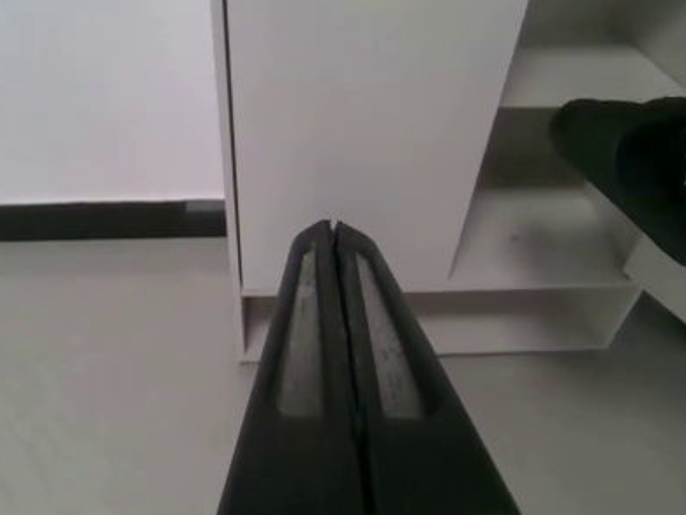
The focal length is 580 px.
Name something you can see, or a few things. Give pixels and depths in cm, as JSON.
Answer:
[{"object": "bottom board", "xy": [545, 244], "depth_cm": 67.6}]

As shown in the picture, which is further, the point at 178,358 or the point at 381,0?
the point at 178,358

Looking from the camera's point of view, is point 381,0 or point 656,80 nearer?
point 381,0

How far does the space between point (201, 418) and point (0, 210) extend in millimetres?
394

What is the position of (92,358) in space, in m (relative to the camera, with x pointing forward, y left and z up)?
(0.646, 0.295, -0.119)

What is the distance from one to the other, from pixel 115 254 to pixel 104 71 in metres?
0.241

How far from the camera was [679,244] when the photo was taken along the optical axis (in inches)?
14.05

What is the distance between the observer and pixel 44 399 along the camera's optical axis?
606 mm

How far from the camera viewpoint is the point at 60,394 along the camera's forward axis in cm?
61.3

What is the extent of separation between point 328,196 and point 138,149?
32.0cm

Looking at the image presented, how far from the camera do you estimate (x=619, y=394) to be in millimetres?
711

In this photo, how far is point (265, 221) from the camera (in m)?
0.516

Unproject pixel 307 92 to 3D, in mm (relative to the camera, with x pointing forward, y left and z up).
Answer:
(439, 28, 125)

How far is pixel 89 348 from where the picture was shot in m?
0.656

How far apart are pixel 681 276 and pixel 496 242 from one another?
0.587 feet

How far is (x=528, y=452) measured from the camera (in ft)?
2.112

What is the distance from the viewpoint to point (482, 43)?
1.433 ft

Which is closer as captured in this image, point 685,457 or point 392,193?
point 392,193
